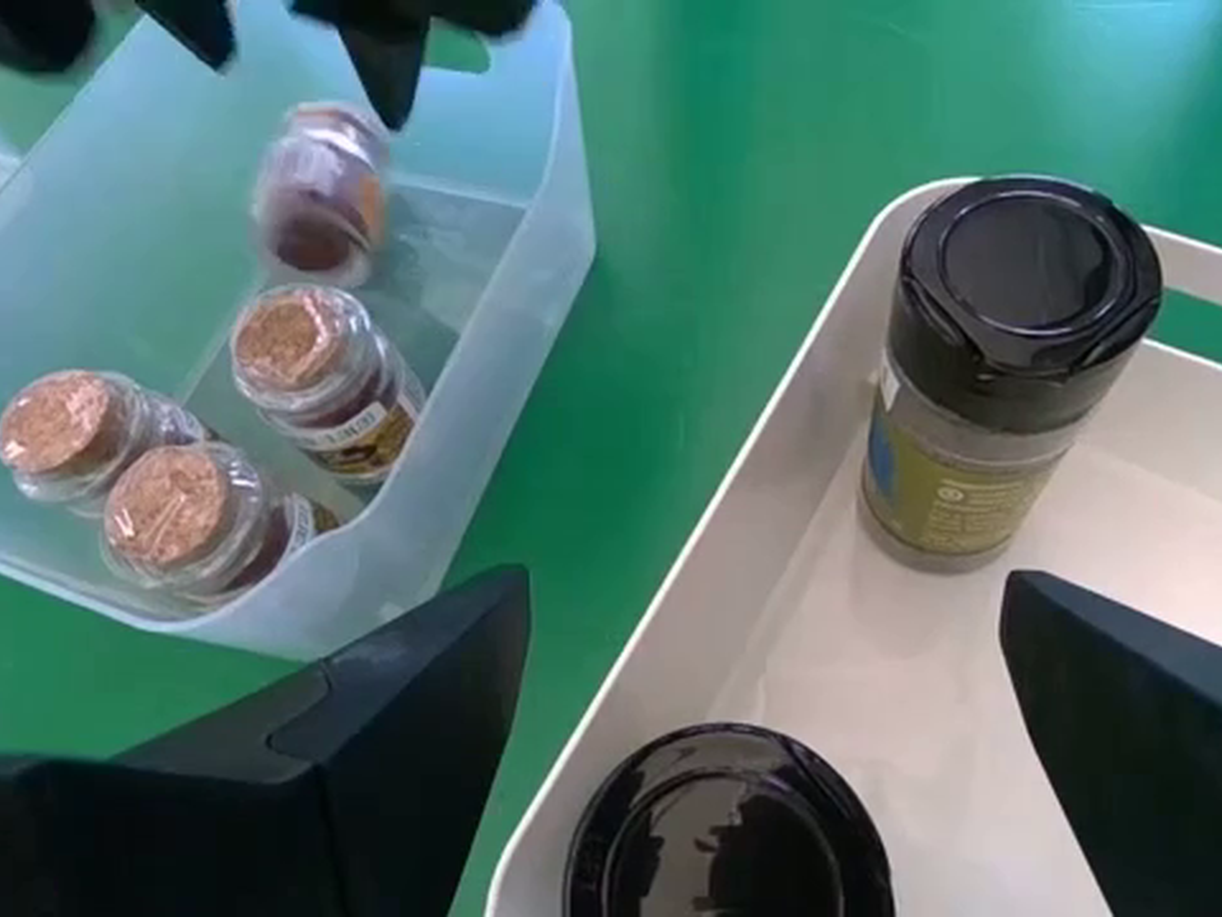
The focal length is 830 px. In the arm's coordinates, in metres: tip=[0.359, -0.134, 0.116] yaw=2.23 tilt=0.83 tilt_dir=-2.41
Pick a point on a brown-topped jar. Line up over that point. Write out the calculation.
Brown-topped jar: at (322, 197)
Spot straight below the gripper: (750, 753)
Error right in the image ≈ -0.135 m
Error up in the image ≈ 0.173 m
Image right, in the arm's axes = (cos(yaw), sin(yaw)) = (cos(2.23), sin(2.23)) = (-0.612, 0.790)
Image up, in the arm's axes = (-sin(yaw), cos(yaw)) = (-0.790, -0.612)
Move = error right × image right + error up × image up = -0.135 × (-0.612, 0.790) + 0.173 × (-0.790, -0.612) = (-0.054, -0.213) m
New position = tip + move = (0.359, -0.134) + (-0.054, -0.213) = (0.305, -0.347) m
Length of the move = √((-0.054)² + (-0.213)²) = 0.220 m
Lined up before moving (within 0.02 m)? 0.220 ≥ 0.02, so no
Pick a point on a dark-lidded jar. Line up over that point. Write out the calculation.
Dark-lidded jar: at (726, 813)
Spot straight below the gripper: (750, 753)
Error right in the image ≈ -0.004 m
Error up in the image ≈ -0.023 m
Image right, in the arm's axes = (cos(yaw), sin(yaw)) = (cos(2.23), sin(2.23)) = (-0.612, 0.790)
Image up, in the arm's axes = (-sin(yaw), cos(yaw)) = (-0.790, -0.612)
Move = error right × image right + error up × image up = -0.004 × (-0.612, 0.790) + (-0.023) × (-0.790, -0.612) = (0.021, 0.011) m
New position = tip + move = (0.359, -0.134) + (0.021, 0.011) = (0.380, -0.123) m
Length of the move = √(0.021² + 0.011²) = 0.024 m
Lined up before moving (within 0.02 m)? 0.024 ≥ 0.02, so no
